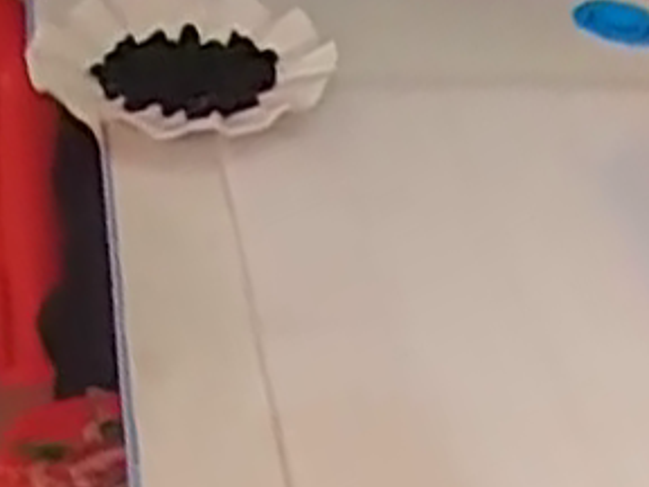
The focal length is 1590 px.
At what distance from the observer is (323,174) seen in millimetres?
915

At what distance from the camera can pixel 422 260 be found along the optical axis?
0.886 meters

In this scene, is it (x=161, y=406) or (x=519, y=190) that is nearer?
(x=161, y=406)

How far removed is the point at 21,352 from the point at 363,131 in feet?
3.274

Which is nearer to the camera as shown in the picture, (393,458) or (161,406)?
(161,406)

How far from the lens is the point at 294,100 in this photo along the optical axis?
948mm

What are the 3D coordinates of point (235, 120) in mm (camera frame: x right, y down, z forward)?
(-52, -71, 921)

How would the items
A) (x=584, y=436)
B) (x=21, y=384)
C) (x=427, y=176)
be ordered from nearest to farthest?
(x=584, y=436), (x=427, y=176), (x=21, y=384)

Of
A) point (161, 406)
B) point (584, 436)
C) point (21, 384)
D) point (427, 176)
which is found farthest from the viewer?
point (21, 384)

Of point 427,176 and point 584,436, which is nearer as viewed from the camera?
point 584,436

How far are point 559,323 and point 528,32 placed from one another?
0.324 m

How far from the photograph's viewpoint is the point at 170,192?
88.4 cm

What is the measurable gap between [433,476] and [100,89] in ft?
1.043

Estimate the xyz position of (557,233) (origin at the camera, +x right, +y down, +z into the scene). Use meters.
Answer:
(0.129, -0.006, 0.884)

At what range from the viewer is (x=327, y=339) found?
86.2 centimetres

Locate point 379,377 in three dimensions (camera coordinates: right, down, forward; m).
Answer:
(0.029, 0.072, 0.854)

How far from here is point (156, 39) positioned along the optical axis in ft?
3.293

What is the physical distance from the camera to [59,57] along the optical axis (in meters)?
0.974

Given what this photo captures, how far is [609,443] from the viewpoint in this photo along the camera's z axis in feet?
2.713

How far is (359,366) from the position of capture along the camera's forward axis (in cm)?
85.6

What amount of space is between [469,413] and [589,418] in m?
0.062

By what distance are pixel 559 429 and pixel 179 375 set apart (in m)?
0.206

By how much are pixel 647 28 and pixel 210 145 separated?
379mm
